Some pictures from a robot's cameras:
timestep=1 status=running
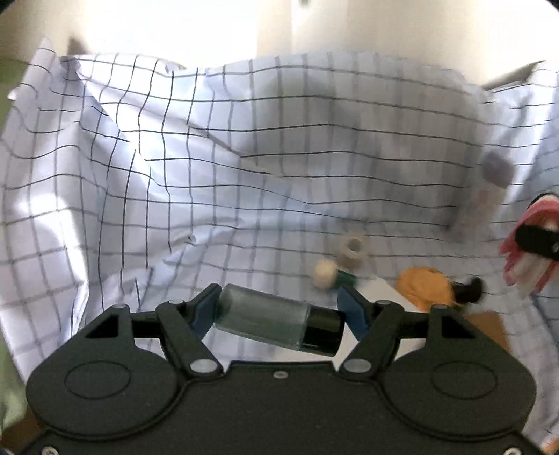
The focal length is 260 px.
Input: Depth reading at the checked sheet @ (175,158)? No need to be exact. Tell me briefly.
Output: About 13 inches from the camera.
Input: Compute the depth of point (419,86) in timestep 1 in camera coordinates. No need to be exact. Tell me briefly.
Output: Around 12 inches.
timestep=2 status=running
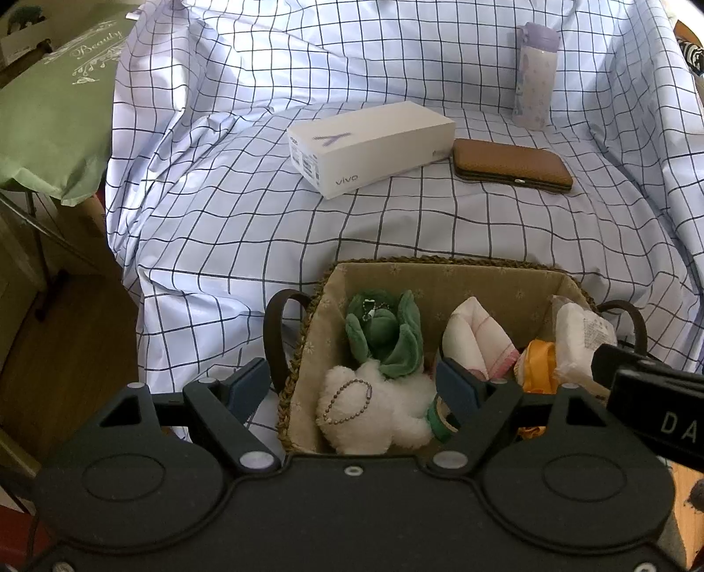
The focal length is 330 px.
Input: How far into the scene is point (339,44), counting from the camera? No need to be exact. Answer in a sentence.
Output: I'd say 18 inches.
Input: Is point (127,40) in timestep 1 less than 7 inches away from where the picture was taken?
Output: no
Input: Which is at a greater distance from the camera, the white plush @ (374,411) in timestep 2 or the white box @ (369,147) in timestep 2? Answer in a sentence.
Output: That's the white box.
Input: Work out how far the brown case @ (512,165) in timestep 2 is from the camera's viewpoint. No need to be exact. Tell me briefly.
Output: About 13 inches from the camera.
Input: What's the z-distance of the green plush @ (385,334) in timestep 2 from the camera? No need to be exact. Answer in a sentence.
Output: That's 10 inches.
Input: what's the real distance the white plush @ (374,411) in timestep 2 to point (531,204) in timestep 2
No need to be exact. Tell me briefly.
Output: About 10 inches.
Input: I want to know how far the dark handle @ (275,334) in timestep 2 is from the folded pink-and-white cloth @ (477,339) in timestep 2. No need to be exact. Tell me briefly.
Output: Approximately 6 inches.
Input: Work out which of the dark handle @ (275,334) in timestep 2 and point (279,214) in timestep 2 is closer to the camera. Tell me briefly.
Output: Should be the dark handle @ (275,334) in timestep 2.
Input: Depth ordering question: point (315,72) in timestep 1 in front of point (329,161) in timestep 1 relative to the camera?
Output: yes
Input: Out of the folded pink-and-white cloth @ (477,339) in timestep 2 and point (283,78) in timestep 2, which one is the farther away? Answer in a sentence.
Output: My answer is point (283,78) in timestep 2.
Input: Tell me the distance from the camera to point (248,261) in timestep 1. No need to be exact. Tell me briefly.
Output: About 14 inches from the camera.
